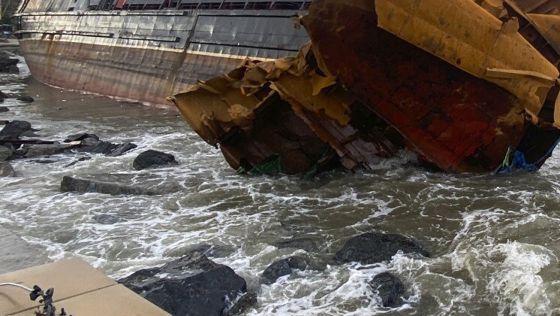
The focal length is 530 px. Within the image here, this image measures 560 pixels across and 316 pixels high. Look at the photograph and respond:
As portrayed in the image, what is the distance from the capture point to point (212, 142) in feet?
27.0

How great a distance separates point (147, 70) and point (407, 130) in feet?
44.2

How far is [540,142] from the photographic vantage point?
7.31 meters

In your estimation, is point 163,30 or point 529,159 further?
point 163,30

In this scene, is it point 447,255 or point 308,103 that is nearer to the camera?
point 447,255

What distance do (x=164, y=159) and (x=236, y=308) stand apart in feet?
19.5

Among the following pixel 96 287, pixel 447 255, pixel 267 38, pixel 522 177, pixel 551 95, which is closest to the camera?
pixel 96 287

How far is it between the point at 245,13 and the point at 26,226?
9523 mm

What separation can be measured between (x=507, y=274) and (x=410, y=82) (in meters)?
2.83

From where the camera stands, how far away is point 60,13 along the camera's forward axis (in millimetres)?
26766

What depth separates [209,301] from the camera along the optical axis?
14.2 feet

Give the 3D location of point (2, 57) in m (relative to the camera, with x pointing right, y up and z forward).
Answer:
(-17.46, 6.63, 37.57)

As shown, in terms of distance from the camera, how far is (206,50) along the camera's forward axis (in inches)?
634

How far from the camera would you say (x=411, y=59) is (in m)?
6.24

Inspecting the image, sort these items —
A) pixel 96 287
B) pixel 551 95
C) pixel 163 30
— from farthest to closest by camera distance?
pixel 163 30, pixel 551 95, pixel 96 287

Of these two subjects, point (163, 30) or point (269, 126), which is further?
point (163, 30)

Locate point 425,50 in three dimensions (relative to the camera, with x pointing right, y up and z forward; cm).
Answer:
(165, 122, 575)

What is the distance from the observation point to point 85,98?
20707 millimetres

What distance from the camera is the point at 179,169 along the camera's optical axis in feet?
31.1

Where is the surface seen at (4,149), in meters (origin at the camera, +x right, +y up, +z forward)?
(-4.83, 0.21, 10.60)

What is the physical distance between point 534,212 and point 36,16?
29.8 meters

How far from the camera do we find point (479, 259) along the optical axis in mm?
4826

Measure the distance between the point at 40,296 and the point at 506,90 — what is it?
5218mm
